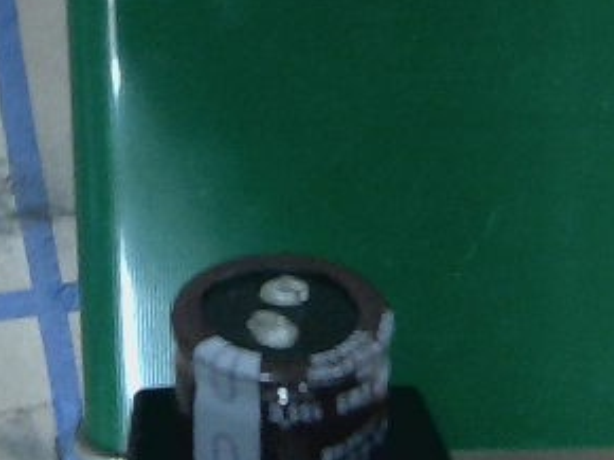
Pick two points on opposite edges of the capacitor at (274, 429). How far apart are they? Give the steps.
Actual span ≈ 2.7 cm
Edge pixels: (193, 429), (386, 429)
Span in pixels = 386 − 193 = 193 px
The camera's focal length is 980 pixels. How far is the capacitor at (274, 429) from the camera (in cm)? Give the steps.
Distance = focal length × actual span / span in pixels = 980 × 2.7 / 193 = 13.7 cm
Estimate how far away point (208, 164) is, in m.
0.236
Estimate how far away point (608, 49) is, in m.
0.230
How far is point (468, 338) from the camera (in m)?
0.249
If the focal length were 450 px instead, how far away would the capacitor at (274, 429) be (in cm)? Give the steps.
Distance = focal length × actual span / span in pixels = 450 × 2.7 / 193 = 6.3 cm
